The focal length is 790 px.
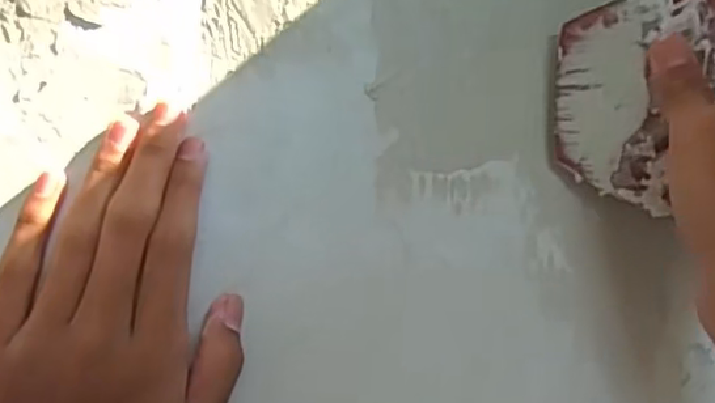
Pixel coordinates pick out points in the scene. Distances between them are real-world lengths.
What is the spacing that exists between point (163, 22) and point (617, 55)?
19.2 centimetres

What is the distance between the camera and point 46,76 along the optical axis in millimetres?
310

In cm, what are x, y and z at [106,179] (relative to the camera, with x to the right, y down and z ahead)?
(-9.4, -0.8, 30.0)

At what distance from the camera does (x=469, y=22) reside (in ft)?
1.171

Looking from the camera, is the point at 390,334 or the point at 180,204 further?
the point at 390,334

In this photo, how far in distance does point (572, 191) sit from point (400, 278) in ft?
0.295

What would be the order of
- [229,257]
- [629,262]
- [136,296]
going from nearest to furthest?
1. [136,296]
2. [229,257]
3. [629,262]

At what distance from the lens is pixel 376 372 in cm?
33.5

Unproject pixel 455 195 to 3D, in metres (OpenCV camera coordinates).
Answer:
(0.043, -0.003, 0.350)

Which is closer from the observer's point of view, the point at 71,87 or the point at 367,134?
the point at 71,87

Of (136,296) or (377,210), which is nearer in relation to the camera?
(136,296)

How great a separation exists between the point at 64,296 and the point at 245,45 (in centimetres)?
12.3

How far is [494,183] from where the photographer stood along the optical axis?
35.4 centimetres

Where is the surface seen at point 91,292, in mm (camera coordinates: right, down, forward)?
(-96, 33, 288)

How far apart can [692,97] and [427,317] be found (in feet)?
0.459

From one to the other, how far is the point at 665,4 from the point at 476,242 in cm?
12.9

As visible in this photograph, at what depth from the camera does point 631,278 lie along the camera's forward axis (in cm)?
36.8

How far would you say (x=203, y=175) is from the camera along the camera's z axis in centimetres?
31.4

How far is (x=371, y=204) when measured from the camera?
341 millimetres

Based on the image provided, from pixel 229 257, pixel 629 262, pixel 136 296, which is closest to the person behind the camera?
pixel 136 296

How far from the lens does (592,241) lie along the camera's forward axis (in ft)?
1.193

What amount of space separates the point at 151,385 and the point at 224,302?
1.76 inches

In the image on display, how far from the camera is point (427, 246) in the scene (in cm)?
34.6
